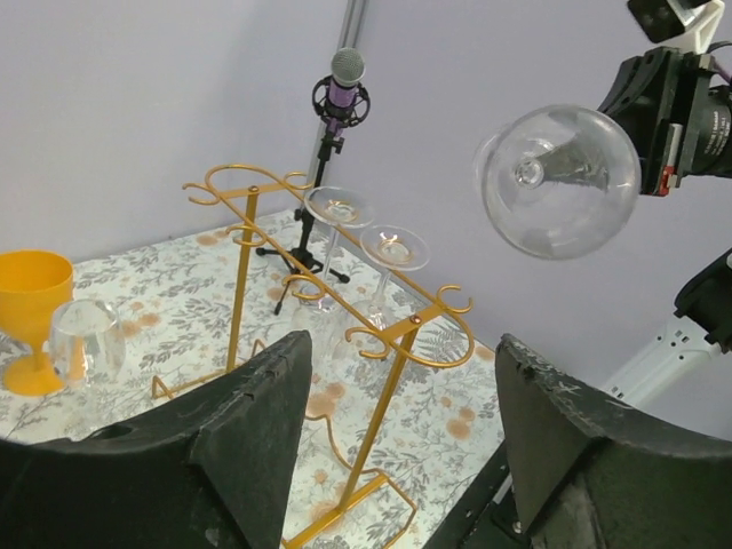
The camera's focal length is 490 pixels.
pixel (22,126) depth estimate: 68.6 cm
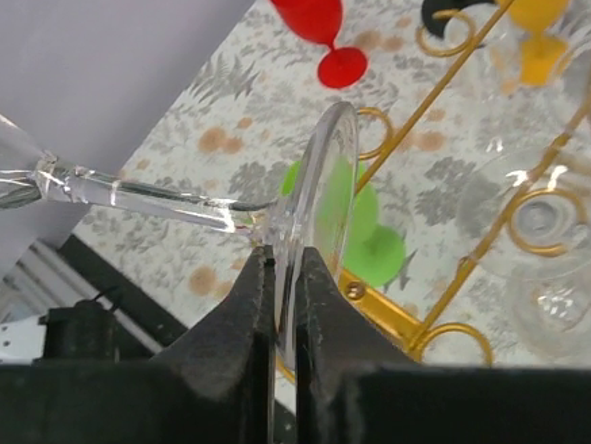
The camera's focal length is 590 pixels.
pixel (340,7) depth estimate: 70.6 cm
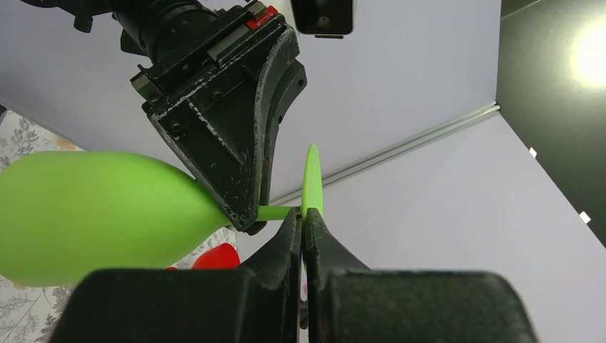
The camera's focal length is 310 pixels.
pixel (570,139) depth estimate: 94.2 cm
